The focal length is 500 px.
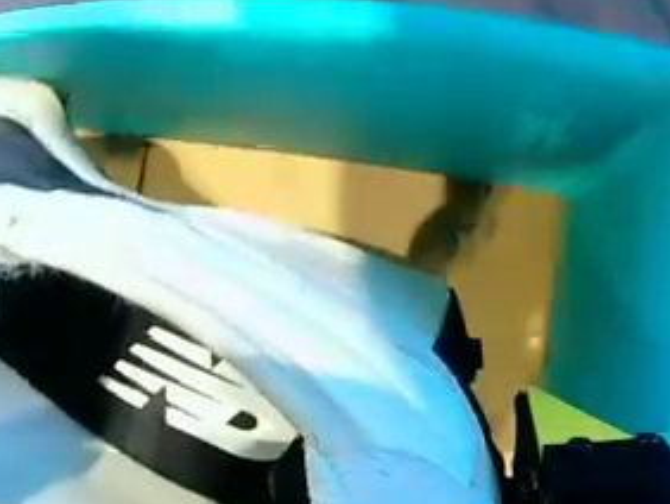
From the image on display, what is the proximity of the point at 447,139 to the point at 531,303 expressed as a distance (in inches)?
3.68

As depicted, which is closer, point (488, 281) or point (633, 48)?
point (633, 48)

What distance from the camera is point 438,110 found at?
0.421 feet

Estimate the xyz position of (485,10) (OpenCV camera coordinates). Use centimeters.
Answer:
(6.9, -11.8, 21.8)

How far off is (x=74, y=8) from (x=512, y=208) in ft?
0.609

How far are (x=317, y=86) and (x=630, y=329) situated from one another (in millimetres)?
104

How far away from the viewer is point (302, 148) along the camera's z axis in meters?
0.218

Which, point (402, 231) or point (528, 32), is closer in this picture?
point (528, 32)

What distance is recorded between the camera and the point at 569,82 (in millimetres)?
90

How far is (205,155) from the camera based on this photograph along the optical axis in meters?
0.244

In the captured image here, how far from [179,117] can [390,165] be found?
93 mm

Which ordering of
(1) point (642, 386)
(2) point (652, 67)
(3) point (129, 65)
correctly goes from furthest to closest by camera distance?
1. (3) point (129, 65)
2. (1) point (642, 386)
3. (2) point (652, 67)

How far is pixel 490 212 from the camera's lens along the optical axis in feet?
0.697

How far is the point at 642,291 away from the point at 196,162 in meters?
0.208

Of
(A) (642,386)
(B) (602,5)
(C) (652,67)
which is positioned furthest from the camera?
(B) (602,5)

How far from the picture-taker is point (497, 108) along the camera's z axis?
0.116 meters

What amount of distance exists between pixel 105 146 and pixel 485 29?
0.238 metres

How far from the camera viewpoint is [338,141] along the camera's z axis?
7.57 inches

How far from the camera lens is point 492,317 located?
0.213 m

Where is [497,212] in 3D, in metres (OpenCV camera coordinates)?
(0.071, -0.017, 0.212)

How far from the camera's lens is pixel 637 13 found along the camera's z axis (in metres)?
0.199

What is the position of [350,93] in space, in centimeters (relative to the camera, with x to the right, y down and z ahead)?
(0.3, -4.1, 12.8)

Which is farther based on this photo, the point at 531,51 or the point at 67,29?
the point at 67,29
